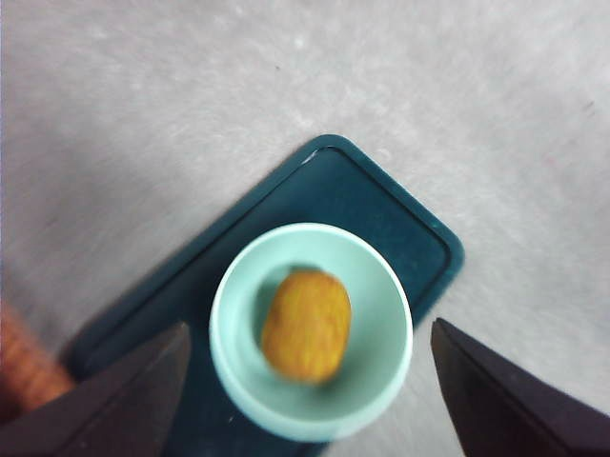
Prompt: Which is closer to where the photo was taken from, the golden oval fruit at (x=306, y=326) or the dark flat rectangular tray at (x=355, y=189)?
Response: The golden oval fruit.

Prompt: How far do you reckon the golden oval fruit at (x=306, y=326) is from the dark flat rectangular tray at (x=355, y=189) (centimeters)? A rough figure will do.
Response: 14 cm.

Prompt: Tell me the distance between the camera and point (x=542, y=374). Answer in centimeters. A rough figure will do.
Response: 34 cm.

